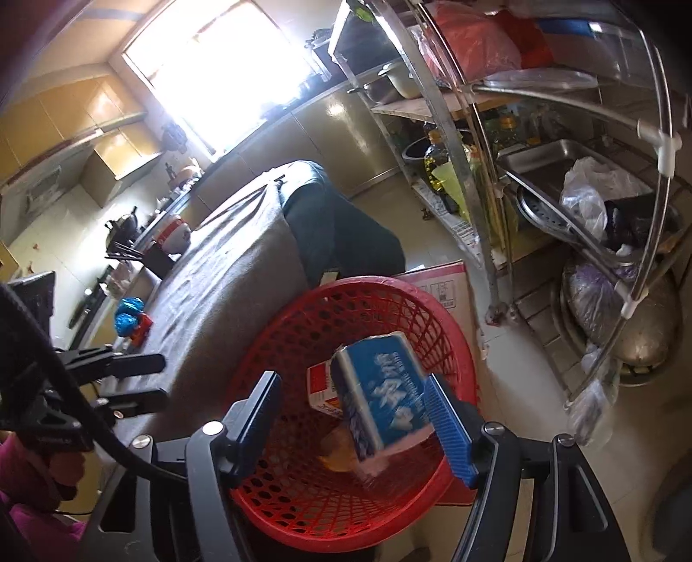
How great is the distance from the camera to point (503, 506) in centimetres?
4.1

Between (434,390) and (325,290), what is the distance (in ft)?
0.624

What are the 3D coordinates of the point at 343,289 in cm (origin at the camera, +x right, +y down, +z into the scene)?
(-0.7, -1.5, 26.8)

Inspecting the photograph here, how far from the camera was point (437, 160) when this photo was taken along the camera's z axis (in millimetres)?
656

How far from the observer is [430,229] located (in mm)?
1099

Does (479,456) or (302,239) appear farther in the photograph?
(302,239)

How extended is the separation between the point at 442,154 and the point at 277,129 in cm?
117.4

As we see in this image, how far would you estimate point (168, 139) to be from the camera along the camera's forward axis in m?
1.562

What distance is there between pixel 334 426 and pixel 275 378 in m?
0.200

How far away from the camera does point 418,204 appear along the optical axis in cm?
126.7

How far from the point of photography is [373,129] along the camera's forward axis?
4.421ft

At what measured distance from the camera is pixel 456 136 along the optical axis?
365 millimetres

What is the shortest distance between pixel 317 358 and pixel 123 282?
0.730 meters

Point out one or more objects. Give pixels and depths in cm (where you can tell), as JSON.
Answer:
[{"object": "orange peel", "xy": [337, 459], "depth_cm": 24.6}, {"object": "red mesh basket", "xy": [368, 281]}, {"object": "blue toothpaste box", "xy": [384, 397], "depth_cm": 19.4}, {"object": "pink cardboard box", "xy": [445, 281], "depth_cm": 37.0}]

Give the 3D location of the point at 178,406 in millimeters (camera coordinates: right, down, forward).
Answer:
(-178, 106, 220)

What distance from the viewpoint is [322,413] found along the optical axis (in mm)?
279

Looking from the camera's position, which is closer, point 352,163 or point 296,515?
point 296,515

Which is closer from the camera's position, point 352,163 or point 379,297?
point 379,297
